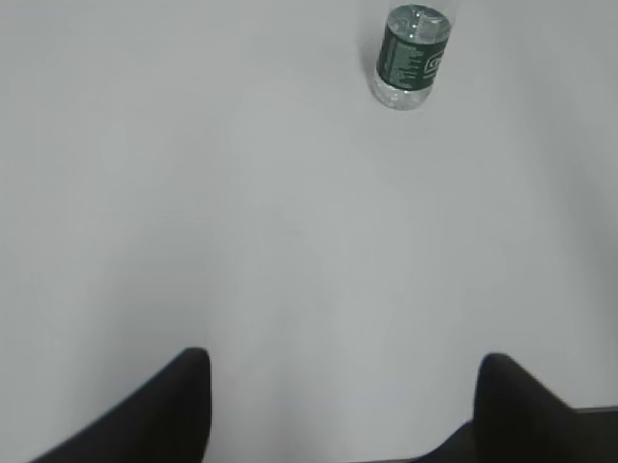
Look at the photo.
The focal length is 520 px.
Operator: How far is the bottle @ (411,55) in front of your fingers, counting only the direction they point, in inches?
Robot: It's 15.3 in.
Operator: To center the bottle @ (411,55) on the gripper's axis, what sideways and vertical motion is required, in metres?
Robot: To center the bottle @ (411,55) on the tool axis, the gripper moves 0.059 m to the right and 0.056 m up.
